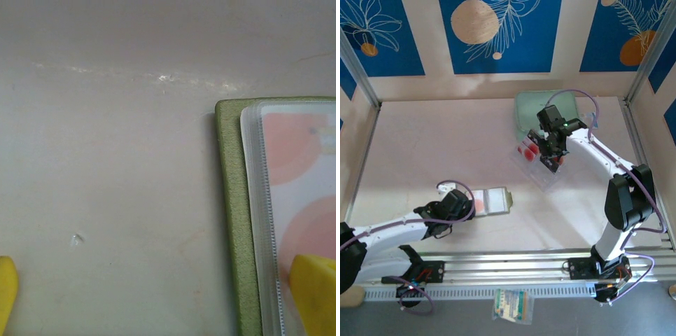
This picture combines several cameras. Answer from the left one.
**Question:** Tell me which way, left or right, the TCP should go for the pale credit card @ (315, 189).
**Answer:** right

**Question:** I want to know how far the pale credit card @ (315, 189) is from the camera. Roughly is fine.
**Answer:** 4in

